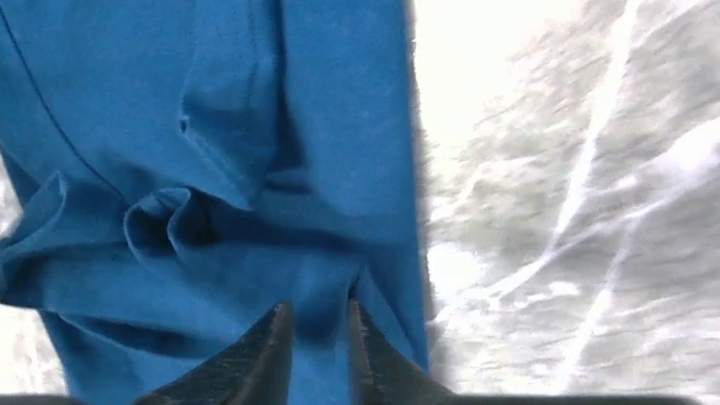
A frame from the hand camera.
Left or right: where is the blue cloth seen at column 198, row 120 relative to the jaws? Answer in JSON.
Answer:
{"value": "left"}
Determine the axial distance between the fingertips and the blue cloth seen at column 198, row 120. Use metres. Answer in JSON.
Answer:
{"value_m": 0.055}
